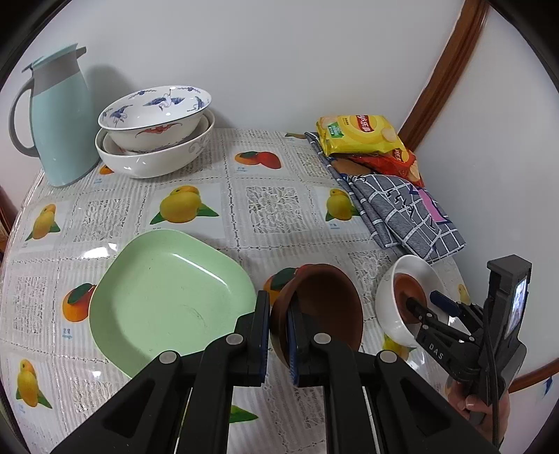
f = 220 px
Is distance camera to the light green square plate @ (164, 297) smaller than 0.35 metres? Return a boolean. True
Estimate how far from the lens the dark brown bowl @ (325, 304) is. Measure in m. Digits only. 0.126
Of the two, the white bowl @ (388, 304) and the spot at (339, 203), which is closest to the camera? white bowl @ (388, 304)
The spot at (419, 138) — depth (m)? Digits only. 0.503
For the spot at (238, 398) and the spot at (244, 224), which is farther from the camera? spot at (244, 224)
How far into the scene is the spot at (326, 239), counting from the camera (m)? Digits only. 0.296
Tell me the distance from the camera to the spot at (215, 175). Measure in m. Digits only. 0.304
